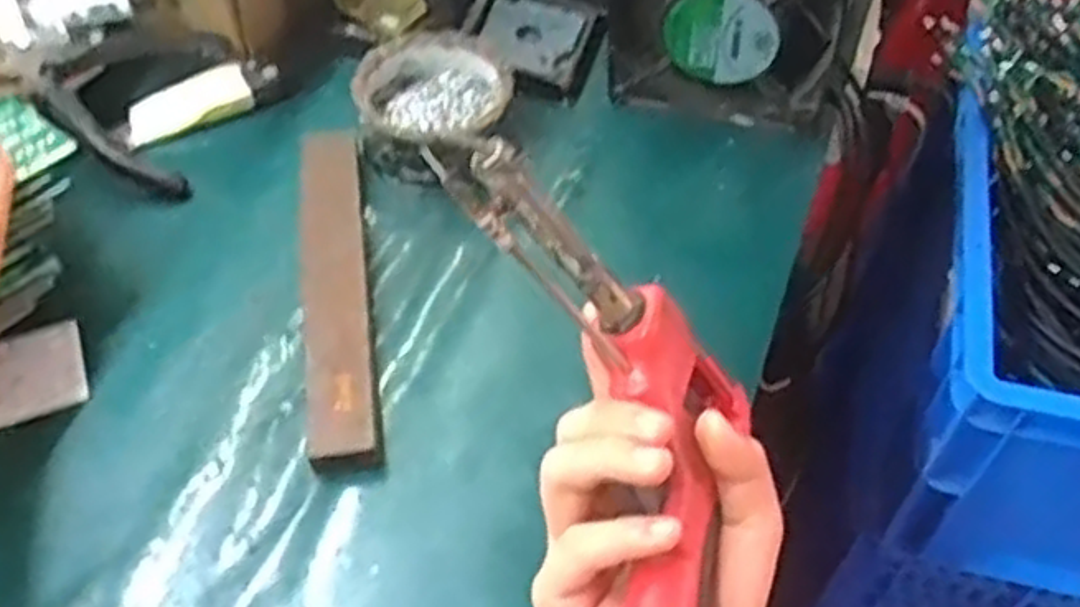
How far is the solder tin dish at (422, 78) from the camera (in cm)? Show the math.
Edges: (351, 85), (513, 81)
Physical size ≈ 8.8 cm
Size in the image = √((513 − 351)² + (85 − 81)²) = 162 px
Focal length ≈ 1050 px
Depth = focal length × physical size ÷ size in the image = 1050 × 8.8 ÷ 162 = 57.0 cm
